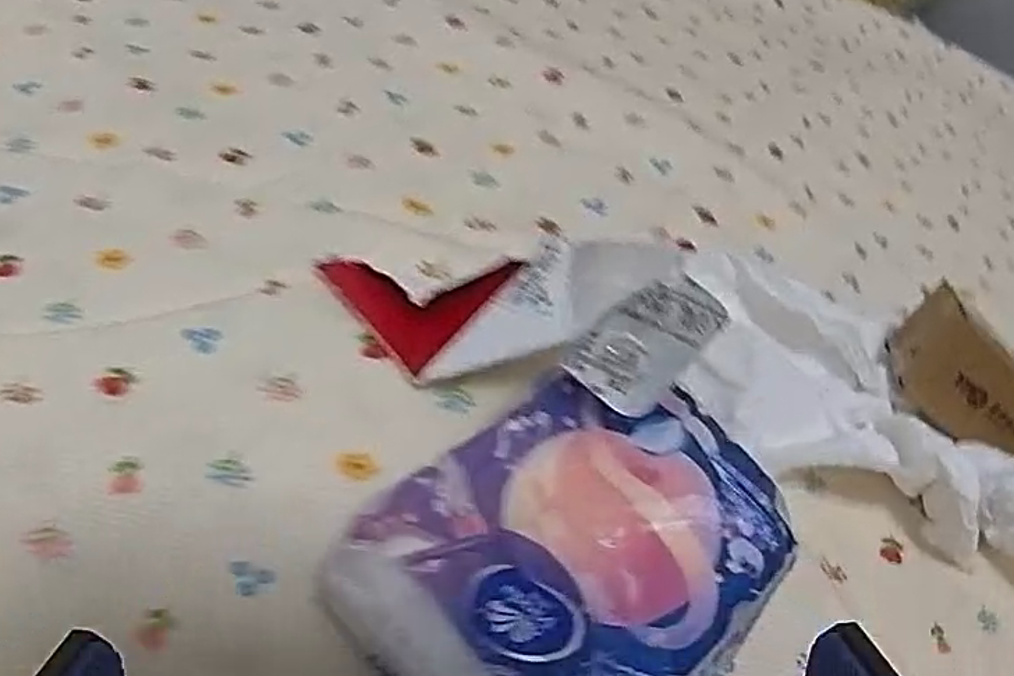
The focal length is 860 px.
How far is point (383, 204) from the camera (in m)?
0.22
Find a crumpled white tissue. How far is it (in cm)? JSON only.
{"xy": [853, 397], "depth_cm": 19.6}
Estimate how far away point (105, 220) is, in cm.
19.6
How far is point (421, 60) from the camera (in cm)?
28.5
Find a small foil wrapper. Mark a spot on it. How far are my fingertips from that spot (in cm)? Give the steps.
Where the fingertips would meet: at (459, 620), depth ≈ 13.1 cm
Small foil wrapper: at (644, 342), depth ≈ 15.8 cm
Forward = object depth - fingertip depth = 15.8 - 13.1 = 2.7 cm
Right of the fingertips ≈ 3.5 cm
Down from the fingertips ≈ -4.5 cm
Distance = sqrt(forward^2 + right^2 + down^2) = sqrt(2.7^2 + 3.5^2 + (-4.5)^2) = 6.3 cm
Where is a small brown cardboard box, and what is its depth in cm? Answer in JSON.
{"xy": [978, 383], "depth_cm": 18.7}
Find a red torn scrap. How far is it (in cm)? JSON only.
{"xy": [421, 314], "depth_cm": 19.2}
